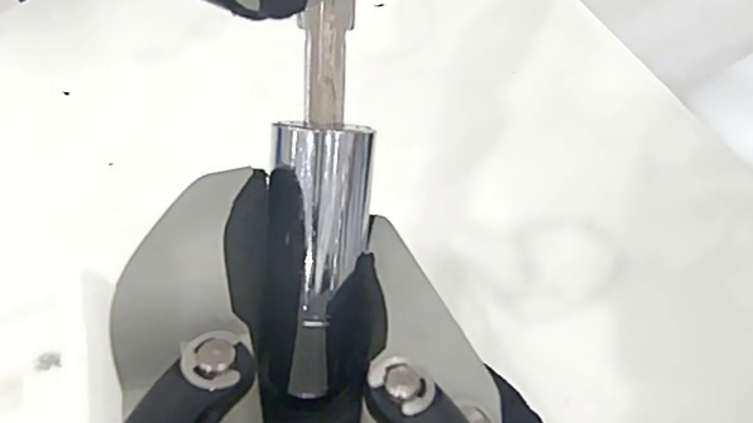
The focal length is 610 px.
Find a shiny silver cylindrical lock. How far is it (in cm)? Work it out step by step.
Pixel: (331, 164)
Endpoints: (323, 128), (323, 393)
Apparent size = 393 - 128 = 265 px
True size: about 4.6 cm
Distance from the camera = focal length * true size / apparent size = 610 * 4.6 / 265 = 10.6 cm
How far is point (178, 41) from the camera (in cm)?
47.6
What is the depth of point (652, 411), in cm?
28.3
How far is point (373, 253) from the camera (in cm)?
11.1
